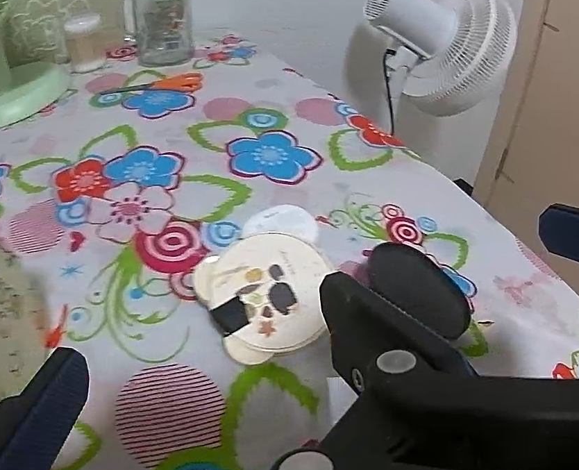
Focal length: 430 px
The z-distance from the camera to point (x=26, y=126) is 0.41 m.
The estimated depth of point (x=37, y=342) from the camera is 0.20 m.
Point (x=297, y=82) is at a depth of 0.48 m.
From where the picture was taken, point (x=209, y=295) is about 0.23 m away.
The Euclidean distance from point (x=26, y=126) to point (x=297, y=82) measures 0.32 m.
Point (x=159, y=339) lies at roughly 0.23 m from the camera.
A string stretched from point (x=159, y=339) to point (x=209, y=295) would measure 0.04 m.
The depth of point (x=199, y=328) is 0.24 m.
